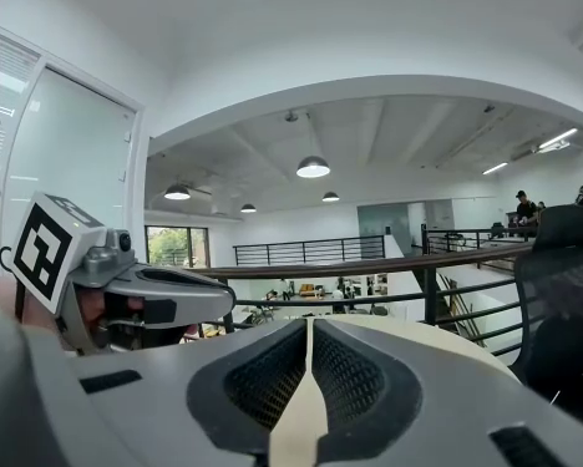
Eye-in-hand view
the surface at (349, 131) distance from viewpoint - 4.1 m
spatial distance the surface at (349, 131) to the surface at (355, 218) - 3.3 m
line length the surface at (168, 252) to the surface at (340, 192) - 6.2 m
